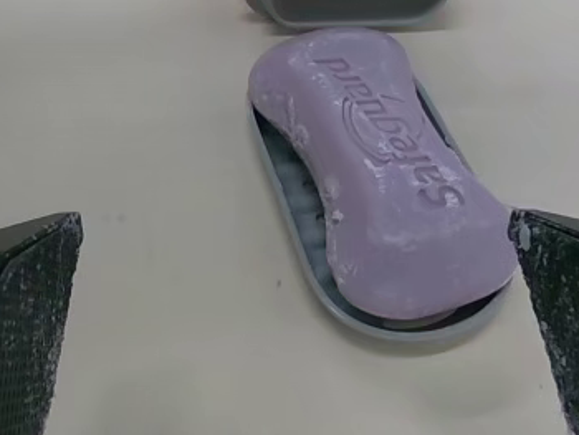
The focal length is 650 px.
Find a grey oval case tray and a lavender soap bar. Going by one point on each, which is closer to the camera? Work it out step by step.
Grey oval case tray: pixel (287, 195), depth: about 18.2 cm
Lavender soap bar: pixel (392, 177), depth: about 16.0 cm
Depths: 16.0 < 18.2
Answer: lavender soap bar
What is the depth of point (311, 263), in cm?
17.0
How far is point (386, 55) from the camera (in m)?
0.18
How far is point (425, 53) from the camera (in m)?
0.22
